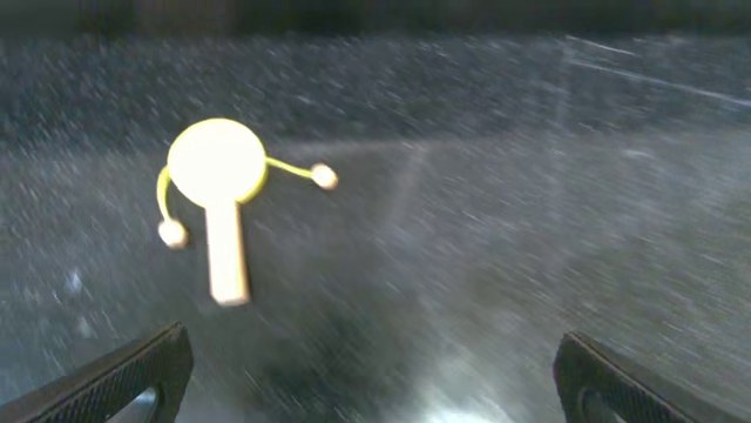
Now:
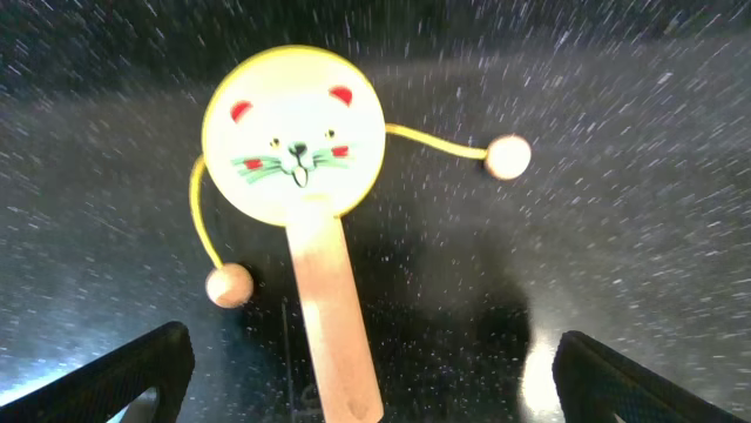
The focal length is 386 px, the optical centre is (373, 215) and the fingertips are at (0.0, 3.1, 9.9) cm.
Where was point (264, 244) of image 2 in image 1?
[194, 221]
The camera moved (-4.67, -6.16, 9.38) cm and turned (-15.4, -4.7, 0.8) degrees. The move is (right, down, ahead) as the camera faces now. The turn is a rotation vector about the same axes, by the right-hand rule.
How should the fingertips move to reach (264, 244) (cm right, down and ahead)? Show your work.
Same point in image 1: (194, 221)
Lens distortion: small
Without the rotation = (194, 221) rotated by (15.4, 4.7, -0.8) degrees = (226, 119)
Disparity in y = 119 - 244 = -125 px
Pixels from centre = 119 - 215 = -96 px
Depth = (focal length * move down - pixels from centre * move ahead) / disparity = (386 * (-6.16) - (-96) * 9.38) / (-125) = (-2377.76 - (-900.48)) / (-125) = -1477.28 / (-125) = 11.8 cm
Right of the camera = (x - centre x) * depth / focal length = (264 - 373) * 11.8 / 386 = -3.3 cm
Down from the camera = (y - centre y) * depth / focal length = (244 - 215) * 11.8 / 386 = 0.9 cm
From the fingertips = (right, down, depth) - fingertips = (-3.3, 0.9, 11.8) - (0.0, 3.1, 9.9) = (-3.3, -2.2, 1.9) cm
If I closed now, would that point be between the fingertips? no
